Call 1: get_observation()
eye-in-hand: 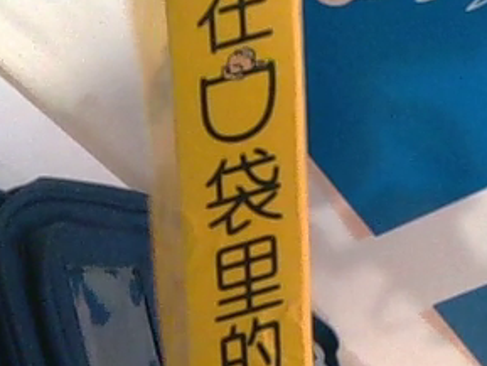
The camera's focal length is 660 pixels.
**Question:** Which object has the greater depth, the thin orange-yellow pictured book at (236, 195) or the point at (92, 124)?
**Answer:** The point at (92, 124).

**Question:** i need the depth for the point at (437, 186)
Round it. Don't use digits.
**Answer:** Fifty-four centimetres.

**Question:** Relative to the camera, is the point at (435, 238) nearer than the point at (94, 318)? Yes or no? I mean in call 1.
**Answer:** No.

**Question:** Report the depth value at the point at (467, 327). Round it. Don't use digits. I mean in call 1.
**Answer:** Sixty-eight centimetres.

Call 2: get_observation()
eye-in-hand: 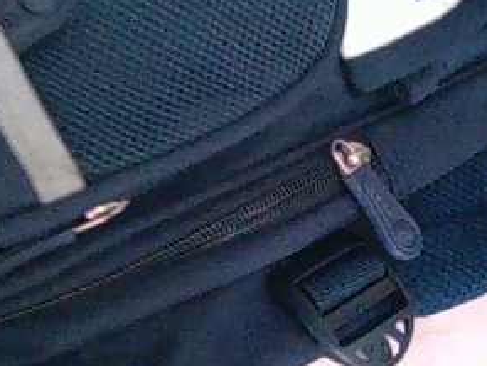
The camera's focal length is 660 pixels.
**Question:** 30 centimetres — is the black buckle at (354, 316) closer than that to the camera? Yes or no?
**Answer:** Yes.

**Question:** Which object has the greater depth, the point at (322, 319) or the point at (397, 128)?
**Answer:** The point at (397, 128).

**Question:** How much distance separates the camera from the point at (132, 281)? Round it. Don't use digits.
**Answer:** Seventeen centimetres.

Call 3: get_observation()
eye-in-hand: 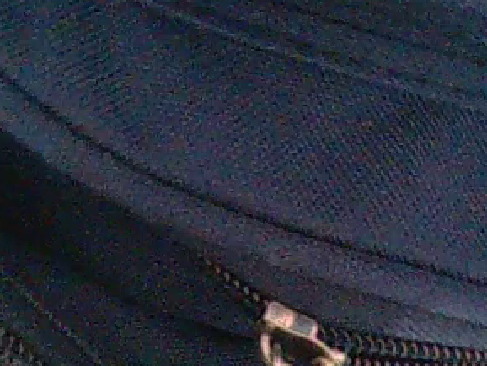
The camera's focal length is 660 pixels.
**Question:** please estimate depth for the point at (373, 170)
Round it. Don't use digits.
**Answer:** Eight centimetres.

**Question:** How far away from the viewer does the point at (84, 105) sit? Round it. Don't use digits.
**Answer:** Eight centimetres.

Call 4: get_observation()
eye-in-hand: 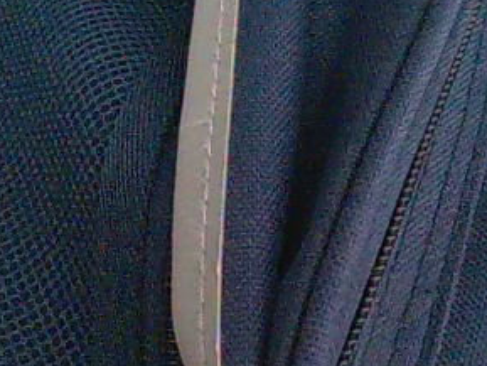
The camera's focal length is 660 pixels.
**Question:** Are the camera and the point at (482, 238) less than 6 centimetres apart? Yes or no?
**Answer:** No.

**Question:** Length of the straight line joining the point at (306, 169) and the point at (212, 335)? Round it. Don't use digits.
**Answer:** Three centimetres.

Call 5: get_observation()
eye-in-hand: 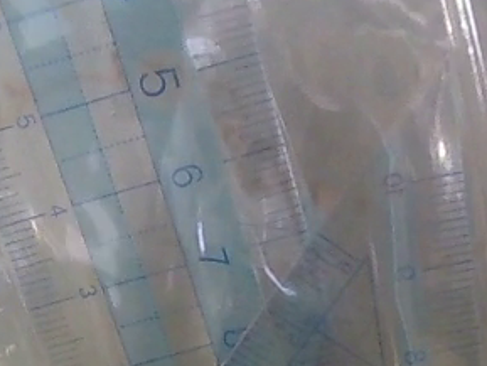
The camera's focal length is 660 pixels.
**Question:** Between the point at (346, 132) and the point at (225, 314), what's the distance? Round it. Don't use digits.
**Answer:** Three centimetres.

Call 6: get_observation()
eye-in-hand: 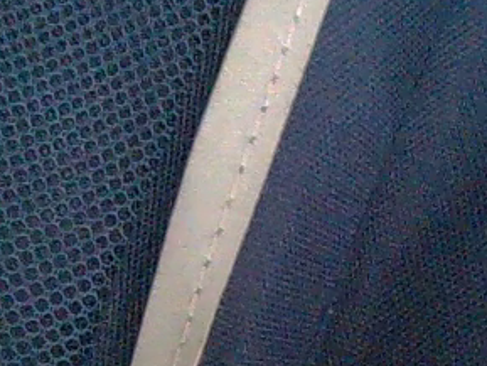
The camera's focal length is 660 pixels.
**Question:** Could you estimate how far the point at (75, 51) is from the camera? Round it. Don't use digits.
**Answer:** Ten centimetres.

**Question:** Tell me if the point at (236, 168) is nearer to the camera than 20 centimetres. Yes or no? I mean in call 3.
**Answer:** Yes.

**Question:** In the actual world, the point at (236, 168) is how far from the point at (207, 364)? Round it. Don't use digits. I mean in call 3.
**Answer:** Three centimetres.

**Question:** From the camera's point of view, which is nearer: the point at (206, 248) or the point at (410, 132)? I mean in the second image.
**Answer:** The point at (206, 248).

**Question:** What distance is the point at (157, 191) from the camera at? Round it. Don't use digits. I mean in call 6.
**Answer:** Nine centimetres.

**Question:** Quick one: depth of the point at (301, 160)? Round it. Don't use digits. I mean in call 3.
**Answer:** Eight centimetres.

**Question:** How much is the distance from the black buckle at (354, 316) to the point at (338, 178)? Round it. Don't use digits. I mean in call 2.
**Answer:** Four centimetres.

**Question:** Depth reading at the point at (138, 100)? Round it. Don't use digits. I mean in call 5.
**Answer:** Nine centimetres.

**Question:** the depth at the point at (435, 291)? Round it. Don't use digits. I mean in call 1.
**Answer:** Sixty-four centimetres.

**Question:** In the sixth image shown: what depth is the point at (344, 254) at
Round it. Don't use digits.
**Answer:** Ten centimetres.

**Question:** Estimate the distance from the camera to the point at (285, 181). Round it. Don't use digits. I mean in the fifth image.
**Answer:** Nine centimetres.

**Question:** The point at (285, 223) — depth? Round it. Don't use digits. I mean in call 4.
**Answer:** Nine centimetres.

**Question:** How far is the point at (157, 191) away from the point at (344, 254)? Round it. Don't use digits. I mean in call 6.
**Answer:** Three centimetres.

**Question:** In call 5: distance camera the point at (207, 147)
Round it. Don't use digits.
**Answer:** Nine centimetres.

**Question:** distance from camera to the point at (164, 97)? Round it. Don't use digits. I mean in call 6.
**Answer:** Ten centimetres.

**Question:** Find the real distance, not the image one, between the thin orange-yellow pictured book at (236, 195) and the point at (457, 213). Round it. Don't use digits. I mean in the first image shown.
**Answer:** Fifty-three centimetres.

